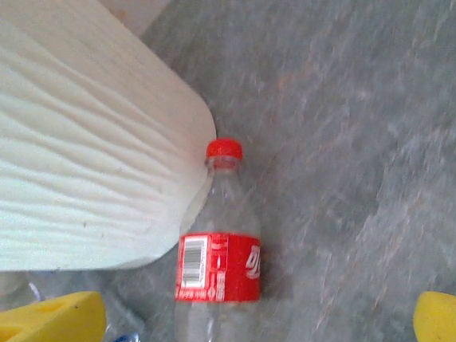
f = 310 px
The lateral offset of the barcode label at (195, 245) from the gripper fingertips is four centimetres left.
Measured at the fingertips, my distance to the bottle at (218, 259) is twelve centimetres.
The forward distance from the fingertips along the gripper's pointing direction to the barcode label at (195, 245) is ten centimetres.
